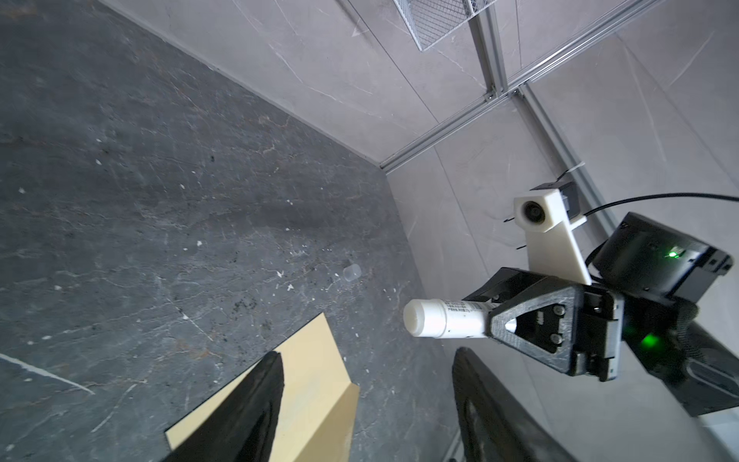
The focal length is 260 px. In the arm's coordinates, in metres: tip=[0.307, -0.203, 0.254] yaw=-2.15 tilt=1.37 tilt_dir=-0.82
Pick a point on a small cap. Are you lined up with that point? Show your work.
Small cap: at (351, 272)
Going straight down, the gripper lands at: (127, 442)
Offset right in the picture ~ 0.220 m
Offset up in the picture ~ 0.252 m
Picture right, in the arm's axes = (cos(yaw), sin(yaw)) = (cos(-2.15), sin(-2.15)) = (-0.547, -0.837)
Picture up, in the arm's axes = (-sin(yaw), cos(yaw)) = (0.837, -0.547)
Move = offset right * picture right + offset up * picture up = 0.220 * (-0.547, -0.837) + 0.252 * (0.837, -0.547) = (0.091, -0.322) m
Goal = tip + move = (0.307, -0.203) + (0.091, -0.322) = (0.398, -0.525) m
Length of the move = sqrt(0.091**2 + (-0.322)**2) = 0.335 m
Lined up (within 0.02 m)? 0.335 >= 0.02, so no
